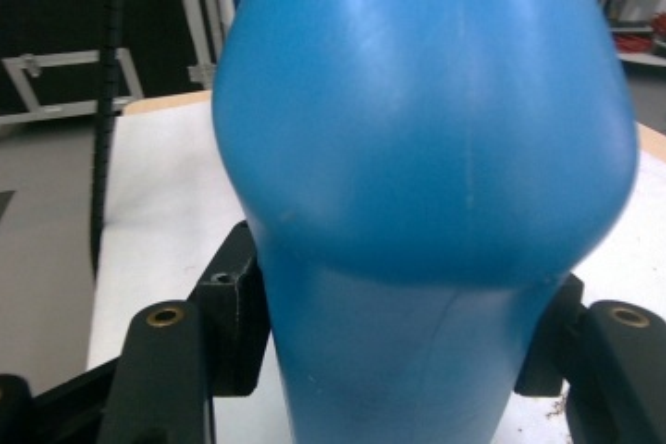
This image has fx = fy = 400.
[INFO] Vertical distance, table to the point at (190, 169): 0.0cm.
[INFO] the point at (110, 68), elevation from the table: 11.0cm.
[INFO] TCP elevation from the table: 12.7cm.
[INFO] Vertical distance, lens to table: 20.7cm.
